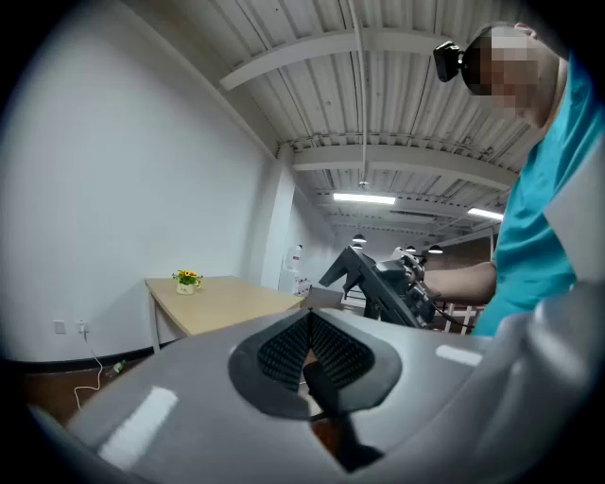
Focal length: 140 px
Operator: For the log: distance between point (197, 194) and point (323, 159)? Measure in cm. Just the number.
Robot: 165
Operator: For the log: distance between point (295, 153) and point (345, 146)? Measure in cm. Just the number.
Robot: 78
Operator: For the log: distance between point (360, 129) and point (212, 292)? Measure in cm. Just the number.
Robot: 234
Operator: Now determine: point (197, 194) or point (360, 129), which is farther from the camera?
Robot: point (360, 129)
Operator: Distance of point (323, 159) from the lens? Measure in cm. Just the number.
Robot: 186
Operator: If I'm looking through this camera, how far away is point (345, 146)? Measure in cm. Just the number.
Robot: 179
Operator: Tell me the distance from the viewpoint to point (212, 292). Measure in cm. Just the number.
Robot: 91
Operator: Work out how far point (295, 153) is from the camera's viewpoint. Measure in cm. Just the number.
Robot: 207
